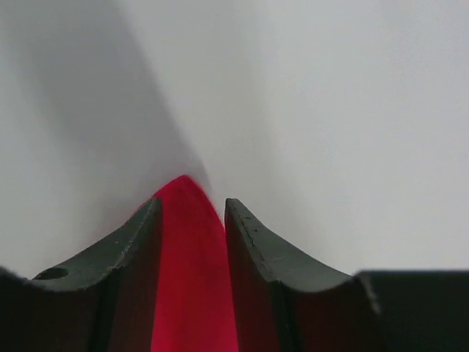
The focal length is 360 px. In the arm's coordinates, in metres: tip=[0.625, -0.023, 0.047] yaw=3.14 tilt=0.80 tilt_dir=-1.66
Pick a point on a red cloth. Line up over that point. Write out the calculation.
Red cloth: pixel (195, 351)
Going straight down, the gripper lands at: (191, 200)
Gap right in the image: about 0.001 m
Gap up in the image: about -0.072 m
Image right, in the arm's axes = (cos(yaw), sin(yaw)) = (cos(3.14), sin(3.14)) = (-1.000, 0.002)
Image up, in the arm's axes = (-sin(yaw), cos(yaw)) = (-0.002, -1.000)
Move = gap right * image right + gap up * image up = 0.001 * (-1.000, 0.002) + (-0.072) * (-0.002, -1.000) = (-0.001, 0.072) m
Goal = tip + move = (0.625, -0.023) + (-0.001, 0.072) = (0.624, 0.049) m
Distance to move = sqrt((-0.001)^2 + 0.072^2) = 0.072 m
Lined up before moving (within 0.02 m)? 0.072 >= 0.02, so no
